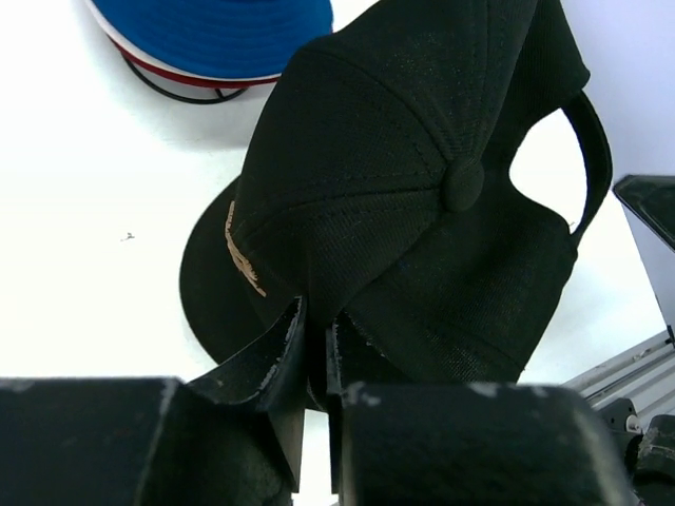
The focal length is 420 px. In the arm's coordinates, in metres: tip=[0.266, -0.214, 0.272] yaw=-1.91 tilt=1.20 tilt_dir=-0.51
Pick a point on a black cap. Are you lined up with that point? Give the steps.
Black cap: pixel (401, 211)
Spot straight below the gripper: (321, 305)
Gap right in the image ≈ 0.011 m
Gap up in the image ≈ 0.024 m
Image right, in the arm's axes = (cos(yaw), sin(yaw)) = (cos(-1.91), sin(-1.91)) = (-0.333, -0.943)
Image up, in the arm's axes = (-sin(yaw), cos(yaw)) = (0.943, -0.333)
Move = gap right × image right + gap up × image up = 0.011 × (-0.333, -0.943) + 0.024 × (0.943, -0.333) = (0.019, -0.018) m
Goal = tip + move = (0.266, -0.214) + (0.019, -0.018) = (0.285, -0.232) m
Length of the move = √(0.019² + (-0.018)²) = 0.026 m
Lined up (within 0.02 m)? 0.026 ≥ 0.02, so no
